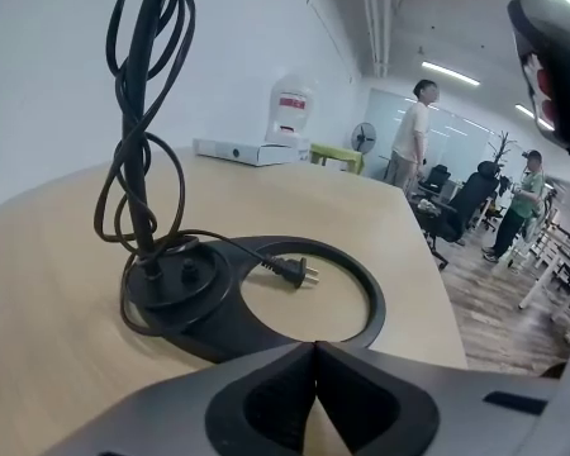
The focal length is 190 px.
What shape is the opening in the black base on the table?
The opening is rounded, like a ring.

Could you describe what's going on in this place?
A gripper is over a light wooden table that holds a black stand with its cord wrapped around the pole. Behind it is a bright office-like room with white walls, dark chairs and a wood-look floor, where two people are standing.

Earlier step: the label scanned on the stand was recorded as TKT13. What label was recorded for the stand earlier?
TKT13

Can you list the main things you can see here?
I can see a black stand with a cord and plug on a wooden-topped table, a flat white box, a large clear bottle, a fan, office chairs and two people.

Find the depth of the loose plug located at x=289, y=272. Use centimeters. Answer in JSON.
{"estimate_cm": 15.8}

